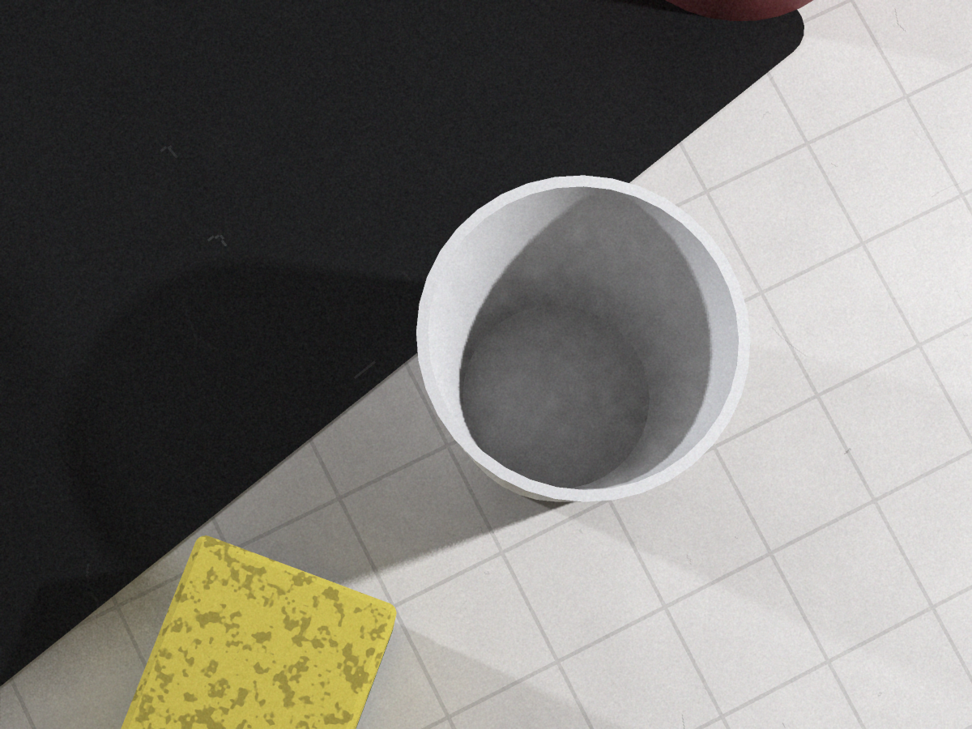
Q: i need the depth for pixel x=586, y=236
No need to be exact.
A: It's about 597 millimeters away.
Q: Measure how far the cup seen at x=582, y=339 and pixel x=310, y=476 are from each other. No need to be exact.
A: It's about 88 millimeters.
Q: Check whether the distance from the camera to the cup seen at x=582, y=339 exceeds 400 millimeters. Write 1 for yes and 0 for no.
A: 1
Q: Give the depth of pixel x=39, y=175 relative to the camera. No need to be exact.
A: Maybe 643 millimeters.
Q: How far away does pixel x=310, y=476 sit from the point where this was shot? No need to be exact.
A: Close to 629 millimeters.
Q: distance from camera to pixel x=507, y=169? No need to be exact.
A: Pixel x=507, y=169 sits about 652 millimeters away.
Q: Can you tell how far pixel x=539, y=282 is from the camera? No need to be exact.
A: It's roughly 624 millimeters from the lens.
